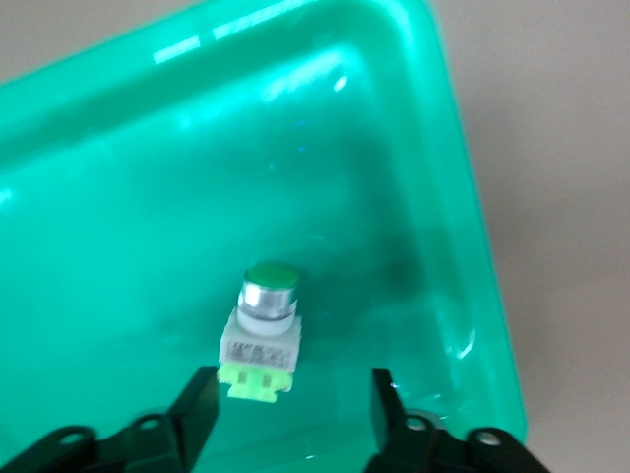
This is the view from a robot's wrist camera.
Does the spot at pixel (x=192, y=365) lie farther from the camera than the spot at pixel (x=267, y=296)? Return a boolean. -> True
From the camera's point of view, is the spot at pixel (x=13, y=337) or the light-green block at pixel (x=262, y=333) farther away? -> The spot at pixel (x=13, y=337)
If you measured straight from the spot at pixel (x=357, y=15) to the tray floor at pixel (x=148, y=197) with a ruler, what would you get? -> 0.120 meters
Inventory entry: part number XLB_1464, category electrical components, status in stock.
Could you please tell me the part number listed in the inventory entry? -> XLB_1464
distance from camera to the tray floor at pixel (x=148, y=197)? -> 0.179 meters
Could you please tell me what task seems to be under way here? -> A gripper seems to be reaching to pick up a small part.
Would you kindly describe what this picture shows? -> A black two-fingered gripper is positioned over a shiny green tray holding a small push-button-like component with a green top, a silver ring, a white body and a light-green base, with a plain greyish surface outside the tray.
